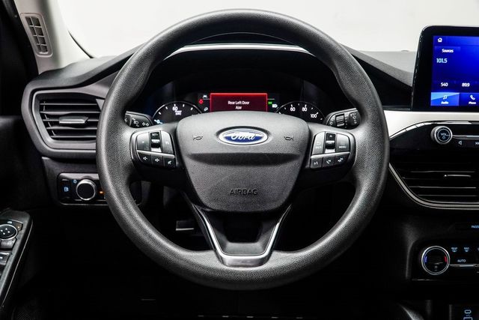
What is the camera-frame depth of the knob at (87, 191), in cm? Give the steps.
Opposite edges: (86, 178), (86, 201)
Actual size across the view: about 3.5 cm
Apparent size = 201 - 178 = 23 px
Focal length: about 520 px
Distance = focal length * actual size / apparent size = 520 * 3.5 / 23 = 79.1 cm
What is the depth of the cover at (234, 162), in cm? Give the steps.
Opposite edges: (176, 139), (309, 139)
Actual size across the view: about 17.3 cm
Apparent size = 309 - 176 = 133 px
Distance = focal length * actual size / apparent size = 520 * 17.3 / 133 = 67.6 cm
